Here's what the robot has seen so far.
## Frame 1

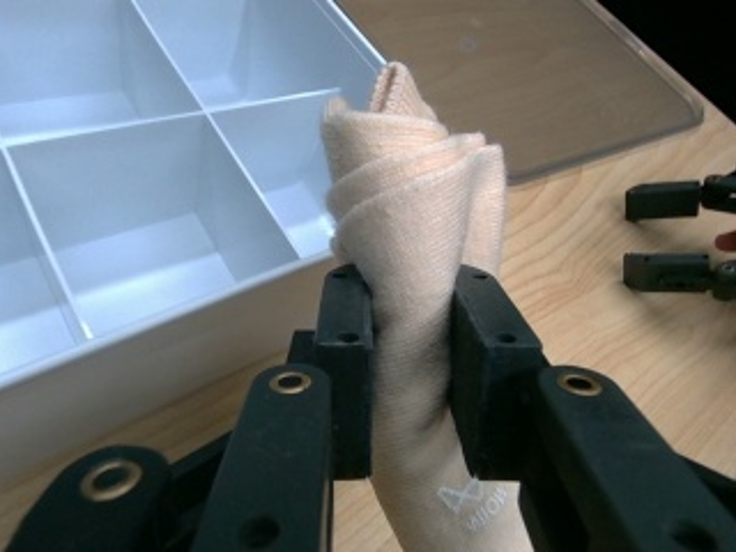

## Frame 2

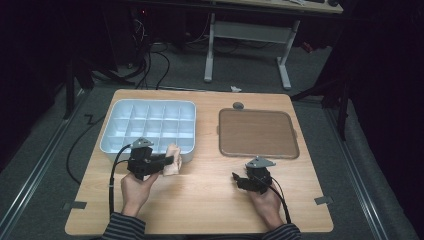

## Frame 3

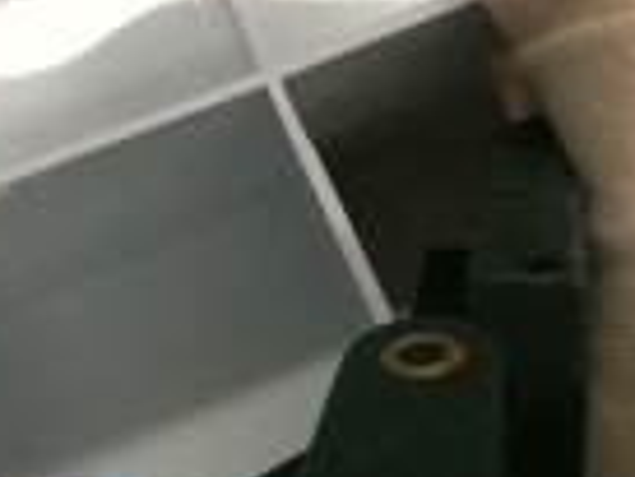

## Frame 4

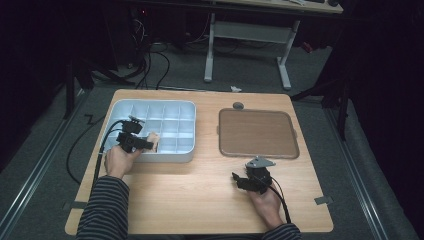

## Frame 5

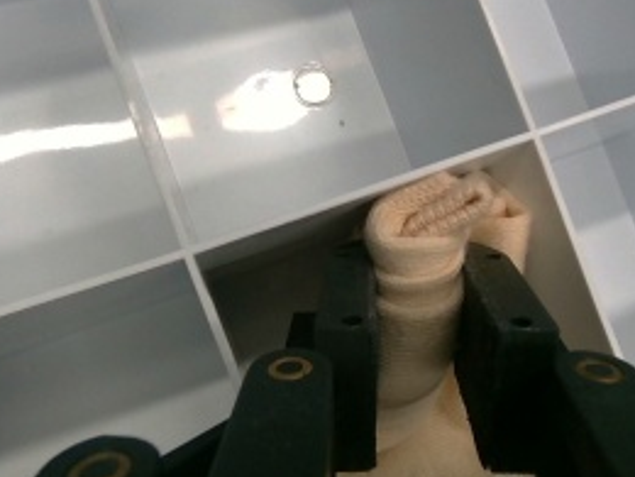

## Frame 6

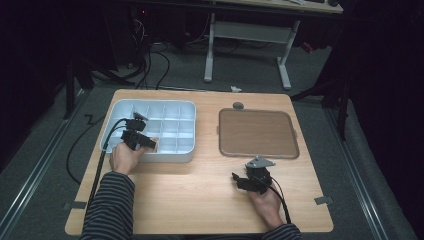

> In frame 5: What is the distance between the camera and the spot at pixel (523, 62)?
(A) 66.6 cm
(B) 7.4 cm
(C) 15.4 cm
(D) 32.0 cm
C
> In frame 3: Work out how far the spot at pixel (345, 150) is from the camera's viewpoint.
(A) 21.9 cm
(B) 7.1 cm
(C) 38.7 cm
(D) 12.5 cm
D
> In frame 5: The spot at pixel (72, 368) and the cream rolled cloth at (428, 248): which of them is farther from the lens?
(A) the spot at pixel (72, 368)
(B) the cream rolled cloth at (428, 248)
A
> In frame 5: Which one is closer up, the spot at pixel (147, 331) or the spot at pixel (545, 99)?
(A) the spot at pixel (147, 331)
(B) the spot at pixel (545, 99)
A
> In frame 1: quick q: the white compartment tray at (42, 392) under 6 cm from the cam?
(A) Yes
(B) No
B
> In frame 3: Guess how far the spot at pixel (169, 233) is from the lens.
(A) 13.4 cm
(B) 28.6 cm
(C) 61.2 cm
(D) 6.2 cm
A
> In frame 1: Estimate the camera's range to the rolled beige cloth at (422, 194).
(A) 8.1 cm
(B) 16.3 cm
A
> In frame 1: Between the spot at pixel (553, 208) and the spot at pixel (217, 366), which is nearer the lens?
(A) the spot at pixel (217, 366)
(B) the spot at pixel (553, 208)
A
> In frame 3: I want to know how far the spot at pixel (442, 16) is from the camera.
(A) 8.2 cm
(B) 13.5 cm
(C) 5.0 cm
A
